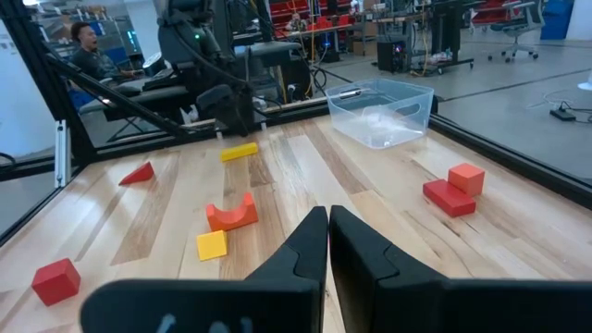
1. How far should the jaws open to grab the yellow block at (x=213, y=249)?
Approximately 33 millimetres
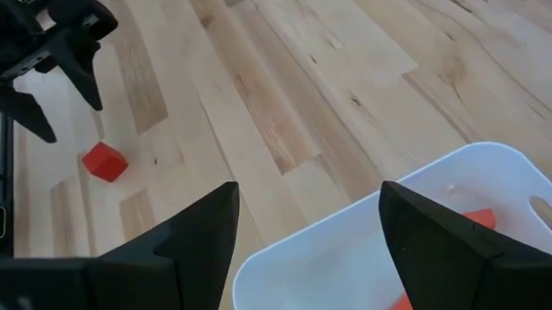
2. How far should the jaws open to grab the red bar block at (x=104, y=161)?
Approximately 42 millimetres
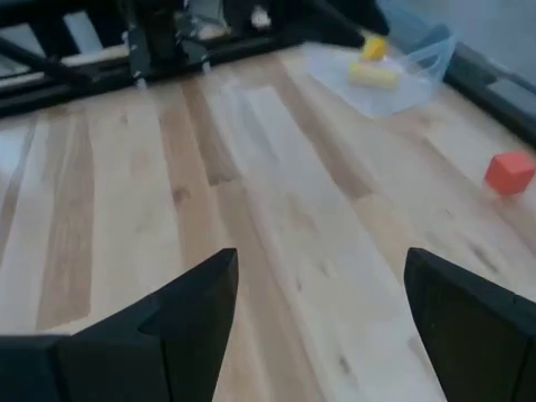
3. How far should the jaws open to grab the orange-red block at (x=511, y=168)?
Approximately 46 millimetres
